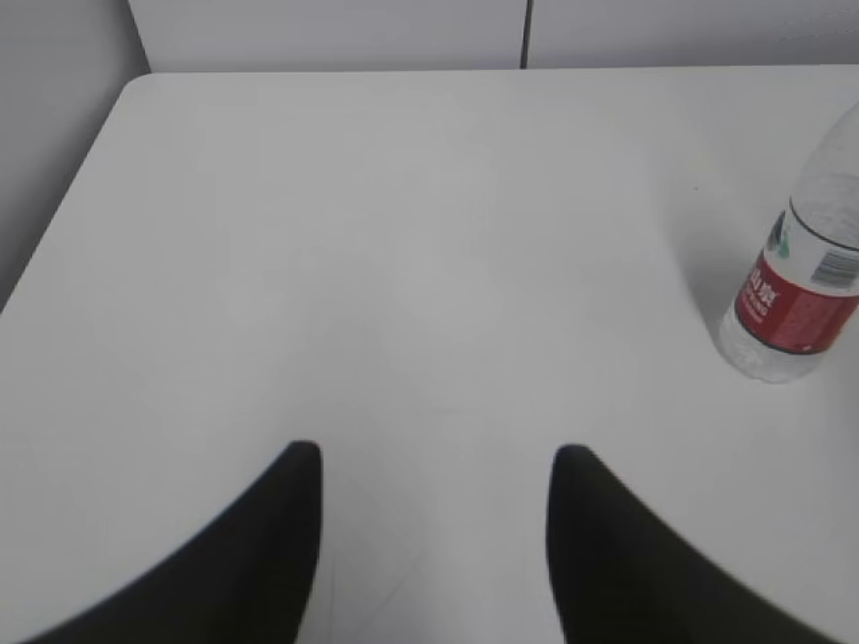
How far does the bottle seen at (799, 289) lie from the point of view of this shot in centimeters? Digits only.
36.5
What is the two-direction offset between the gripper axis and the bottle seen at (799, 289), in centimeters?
19.9 to the right; 5.3 down
